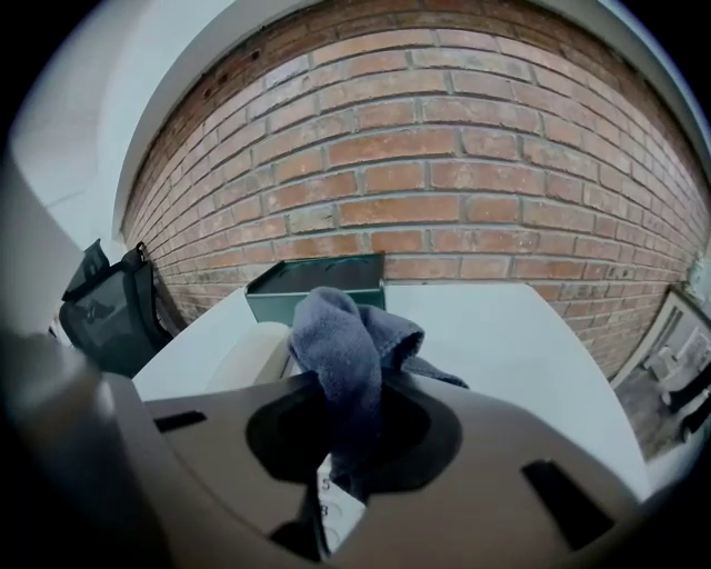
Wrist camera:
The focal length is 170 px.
Is the spot at pixel (382,199) less than 63 cm away from where the picture was taken?
[A] Yes
[B] No
A
Is the spot at pixel (368,132) less than 40 cm away from where the picture was taken?
[A] Yes
[B] No
A
Is the spot at pixel (308,387) less than 10 cm away from where the picture was taken?
[A] No
[B] Yes
B
Is the spot at pixel (343,335) less than 10 cm away from where the picture was taken?
[A] No
[B] Yes
B
Is the spot at pixel (354,335) less than 10 cm away from where the picture was taken?
[A] Yes
[B] No
A
Is the spot at pixel (510,232) less than 10 cm away from where the picture was taken?
[A] Yes
[B] No
B
